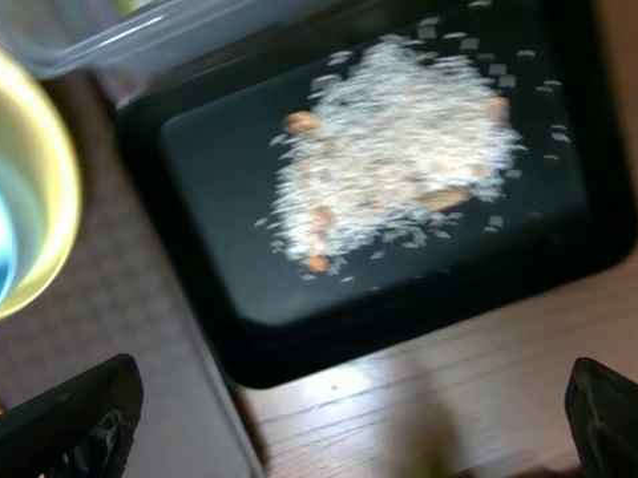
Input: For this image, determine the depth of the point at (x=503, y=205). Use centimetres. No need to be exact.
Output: 28 cm
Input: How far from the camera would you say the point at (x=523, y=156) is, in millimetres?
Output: 272 mm
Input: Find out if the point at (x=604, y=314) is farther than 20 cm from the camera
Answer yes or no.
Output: Yes
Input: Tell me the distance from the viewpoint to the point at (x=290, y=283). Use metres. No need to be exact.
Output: 0.30 m
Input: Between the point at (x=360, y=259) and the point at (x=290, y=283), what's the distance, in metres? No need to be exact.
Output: 0.05 m
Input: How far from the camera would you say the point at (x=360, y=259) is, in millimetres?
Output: 293 mm
